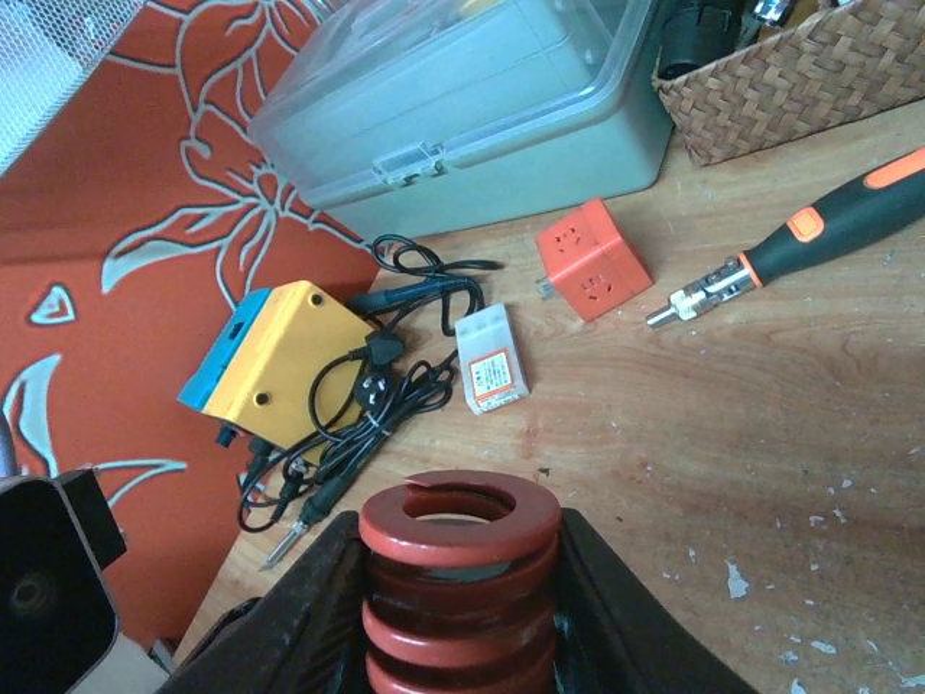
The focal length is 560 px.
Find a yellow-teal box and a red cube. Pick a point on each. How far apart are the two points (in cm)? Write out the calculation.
Yellow-teal box: pixel (282, 363), depth ~ 50.4 cm
Red cube: pixel (593, 263), depth ~ 39.6 cm
Gap across the image ~ 26.3 cm
Depth gap = 50.4 - 39.6 = 10.8 cm
Distance = sqrt(gap across the image**2 + depth gap**2) = sqrt(26.3**2 + 10.8**2) = 28.4 cm
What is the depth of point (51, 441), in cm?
52.4
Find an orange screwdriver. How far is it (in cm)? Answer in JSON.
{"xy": [810, 239], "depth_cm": 32.5}
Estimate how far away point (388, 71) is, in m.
0.464
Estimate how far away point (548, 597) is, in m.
0.082
